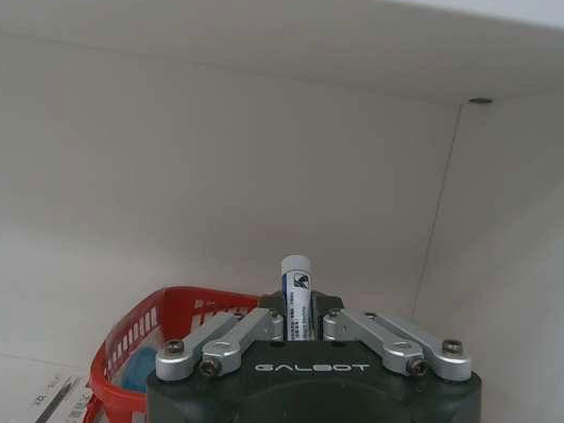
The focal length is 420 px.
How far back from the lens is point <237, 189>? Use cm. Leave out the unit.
39.9
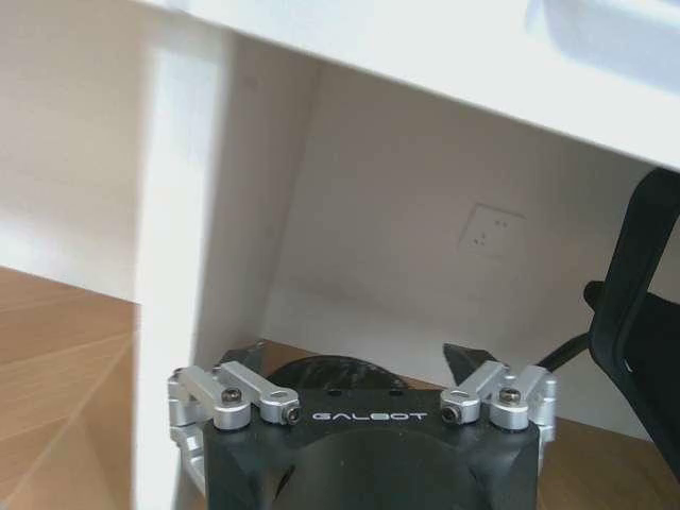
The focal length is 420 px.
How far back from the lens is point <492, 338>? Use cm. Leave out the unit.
80.4
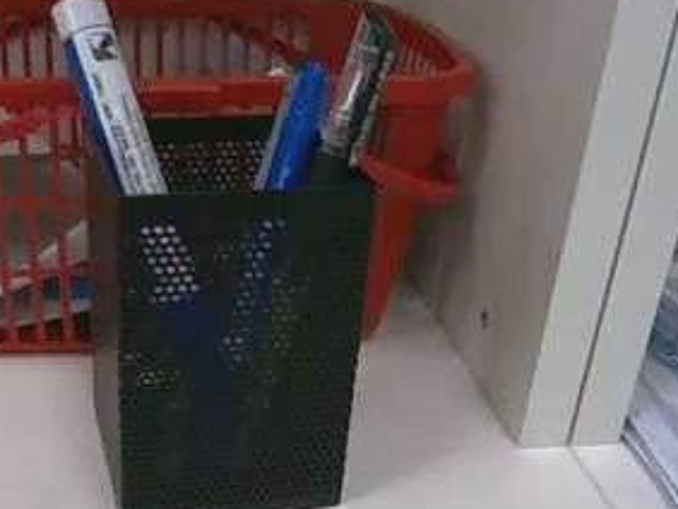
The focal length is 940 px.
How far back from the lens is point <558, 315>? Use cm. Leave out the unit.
32.2
